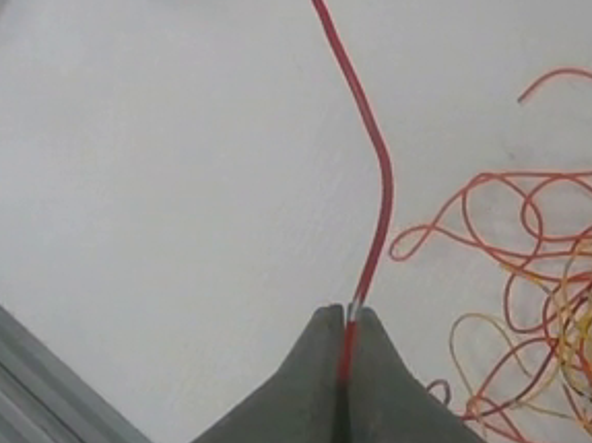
which is deeper the surface at column 403, row 207 or the surface at column 77, row 394
Return JSON. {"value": "surface at column 77, row 394"}
quick q: the surface at column 133, row 367 under 100 cm from the cam? Return JSON. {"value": true}
please estimate depth for the surface at column 351, row 147
Answer in centimeters. Return JSON. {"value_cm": 41.4}
what is distance between the surface at column 25, row 165 and the surface at column 403, row 207
Answer in centimeters. Return JSON. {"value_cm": 24.0}
What distance separates the surface at column 483, row 363 from the camera? Answer in centimeters. Return JSON. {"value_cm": 36.9}
Please tell me the depth of the surface at column 25, row 165 as seen from the camera. Answer in centimeters. Return JSON. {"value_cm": 49.8}
